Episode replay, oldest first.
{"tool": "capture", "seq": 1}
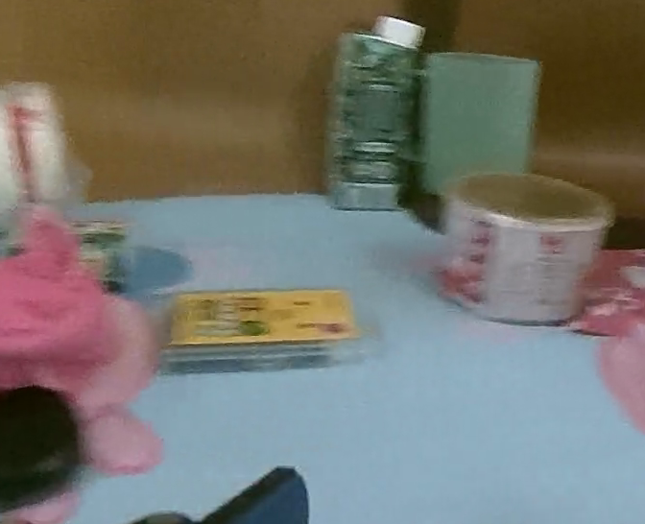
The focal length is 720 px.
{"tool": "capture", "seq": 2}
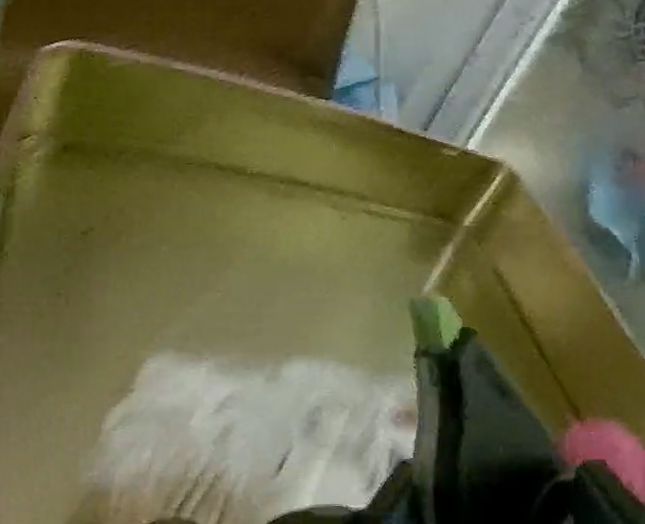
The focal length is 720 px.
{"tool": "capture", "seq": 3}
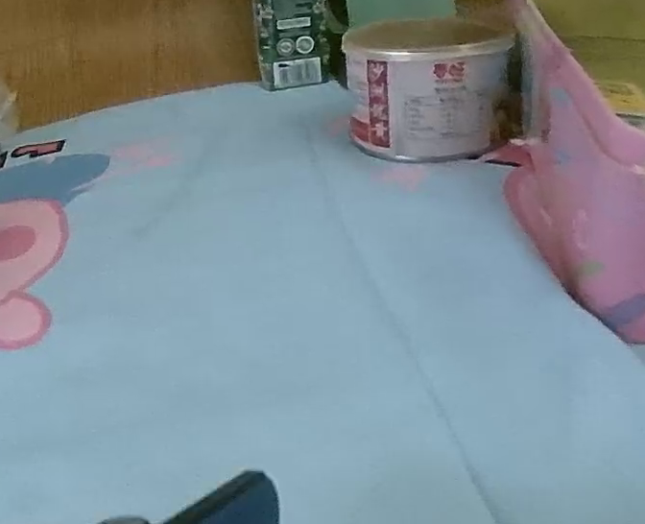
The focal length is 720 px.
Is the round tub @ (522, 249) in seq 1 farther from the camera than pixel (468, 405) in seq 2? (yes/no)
yes
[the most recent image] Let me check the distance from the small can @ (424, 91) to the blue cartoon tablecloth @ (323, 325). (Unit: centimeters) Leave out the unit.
13
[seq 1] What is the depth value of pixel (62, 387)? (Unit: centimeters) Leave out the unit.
27
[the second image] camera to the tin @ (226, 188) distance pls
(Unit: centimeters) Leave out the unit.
41
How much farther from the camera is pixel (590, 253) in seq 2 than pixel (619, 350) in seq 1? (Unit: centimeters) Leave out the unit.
28
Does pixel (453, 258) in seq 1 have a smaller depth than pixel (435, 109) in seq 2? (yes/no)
yes
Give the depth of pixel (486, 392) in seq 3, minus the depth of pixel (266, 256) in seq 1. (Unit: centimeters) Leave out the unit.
-20
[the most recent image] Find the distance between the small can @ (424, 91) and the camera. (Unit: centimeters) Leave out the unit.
31
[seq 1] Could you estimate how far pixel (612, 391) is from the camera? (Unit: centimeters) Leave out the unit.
27
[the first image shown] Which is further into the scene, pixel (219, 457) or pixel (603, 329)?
pixel (603, 329)
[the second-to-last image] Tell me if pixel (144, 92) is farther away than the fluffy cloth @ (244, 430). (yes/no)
yes
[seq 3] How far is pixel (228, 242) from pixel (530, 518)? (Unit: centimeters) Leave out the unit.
17
